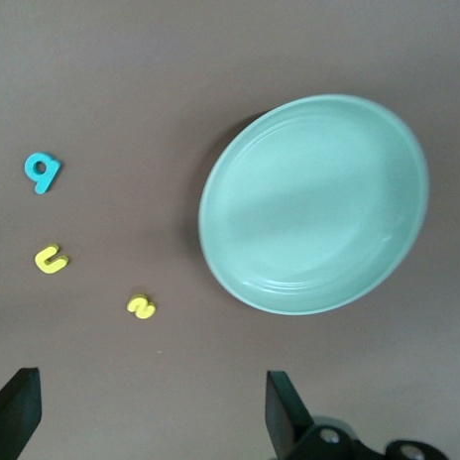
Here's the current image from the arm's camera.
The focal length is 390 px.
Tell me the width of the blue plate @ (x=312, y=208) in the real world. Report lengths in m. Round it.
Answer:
About 0.20 m.
